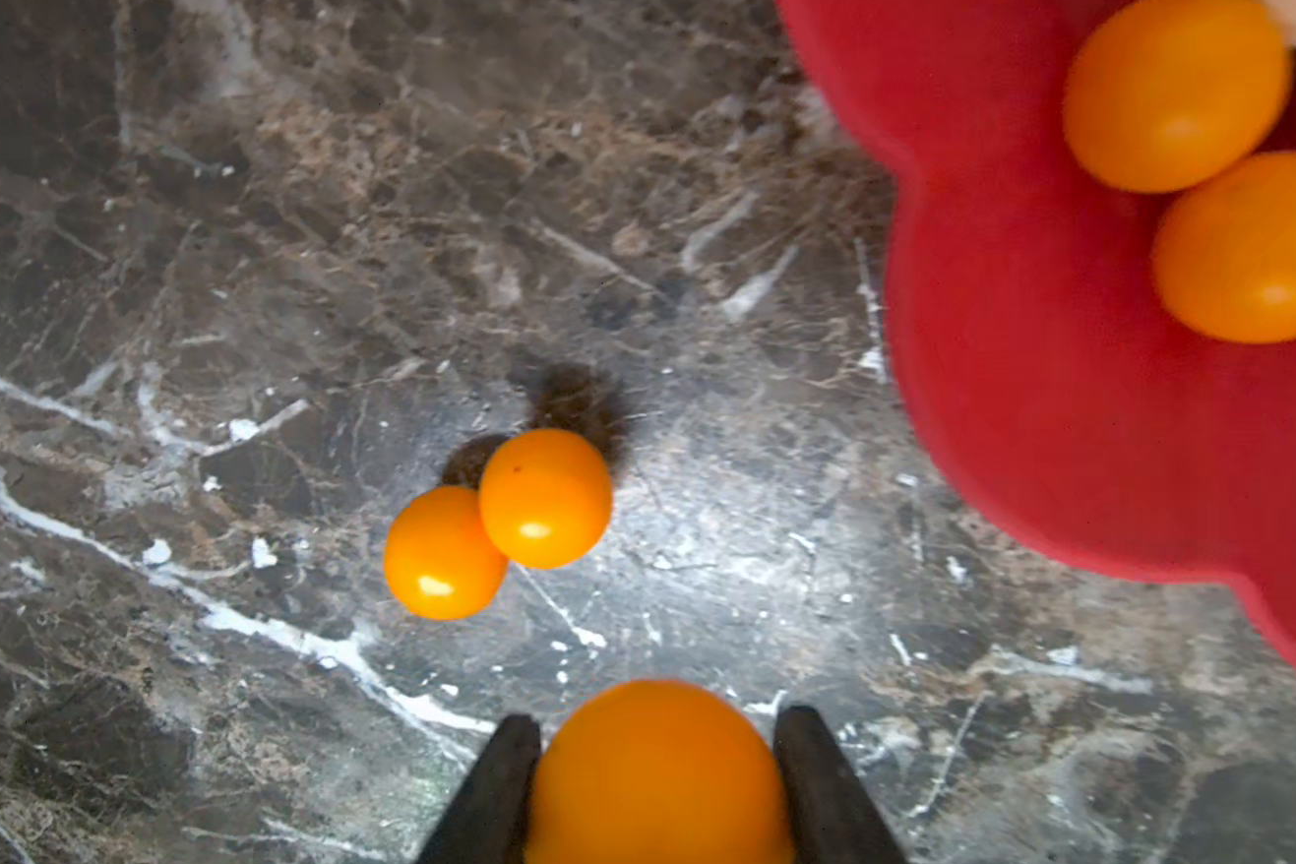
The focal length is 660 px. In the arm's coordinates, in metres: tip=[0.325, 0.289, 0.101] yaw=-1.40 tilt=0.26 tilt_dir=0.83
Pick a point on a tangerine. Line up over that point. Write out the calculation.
Tangerine: pixel (656, 818)
Spot straight below the gripper: (663, 749)
Gap right in the picture: about 0.002 m
Gap up in the picture: about 0.010 m (as if seen from straight overhead; perspective puts the point's pixel below the landing spot)
Picture right, in the arm's axes = (cos(yaw), sin(yaw)) = (cos(-1.40), sin(-1.40)) = (0.170, -0.985)
Picture up, in the arm's axes = (-sin(yaw), cos(yaw)) = (0.985, 0.170)
Move = gap right * picture right + gap up * picture up = 0.002 * (0.170, -0.985) + 0.010 * (0.985, 0.170) = (0.010, 0.000) m
Target = tip + move = (0.325, 0.289) + (0.010, 0.000) = (0.335, 0.289) m
Length of the move = sqrt(0.010^2 + 0.000^2) = 0.010 m
Already lined up (within 0.02 m)? 0.010 < 0.02, so yes
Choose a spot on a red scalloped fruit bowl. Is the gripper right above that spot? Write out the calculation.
Red scalloped fruit bowl: pixel (1049, 396)
Spot straight below the gripper: (663, 749)
Gap right in the picture: about 0.064 m
Gap up in the picture: about 0.038 m
Picture right, in the arm's axes = (cos(yaw), sin(yaw)) = (cos(-1.40), sin(-1.40)) = (0.170, -0.985)
Picture up, in the arm's axes = (-sin(yaw), cos(yaw)) = (0.985, 0.170)
Move = gap right * picture right + gap up * picture up = 0.064 * (0.170, -0.985) + 0.038 * (0.985, 0.170) = (0.048, -0.057) m
Target = tip + move = (0.325, 0.289) + (0.048, -0.057) = (0.373, 0.232) m
Length of the move = sqrt(0.048^2 + (-0.057)^2) = 0.075 m
Lined up (within 0.02 m)? 0.075 >= 0.02, so no
